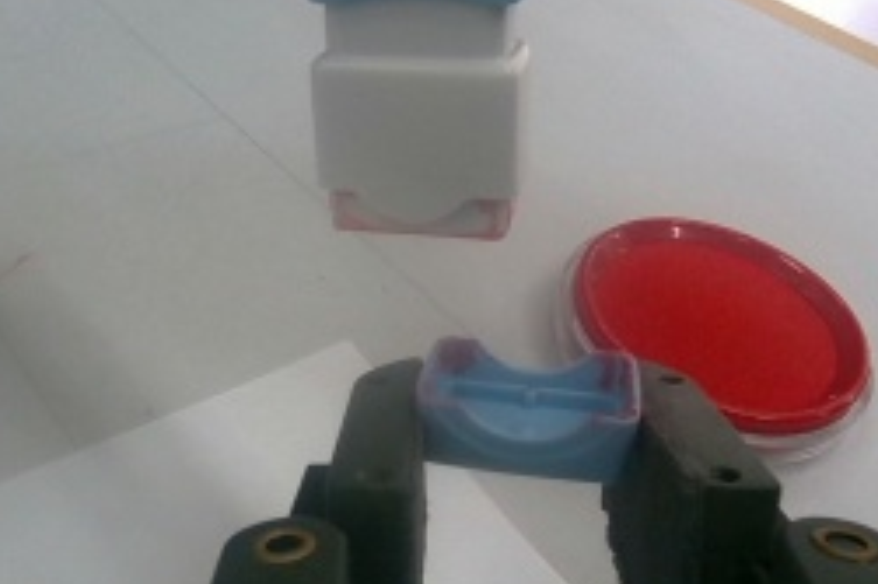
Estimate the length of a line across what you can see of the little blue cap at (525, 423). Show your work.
Physical span ≈ 1.2 cm
Opposite edges: (520, 475), (531, 367)
Apparent span = √((531 − 520)² + (475 − 367)²) = 109 px
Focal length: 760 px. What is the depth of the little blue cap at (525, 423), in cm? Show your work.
Distance = focal length × physical span / apparent span = 760 × 1.2 / 109 = 8.4 cm
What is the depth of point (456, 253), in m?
0.213
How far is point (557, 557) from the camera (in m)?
0.152
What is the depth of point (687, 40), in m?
0.346
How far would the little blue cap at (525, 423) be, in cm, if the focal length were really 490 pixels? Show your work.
Distance = focal length × physical span / apparent span = 490 × 1.2 / 109 = 5.4 cm
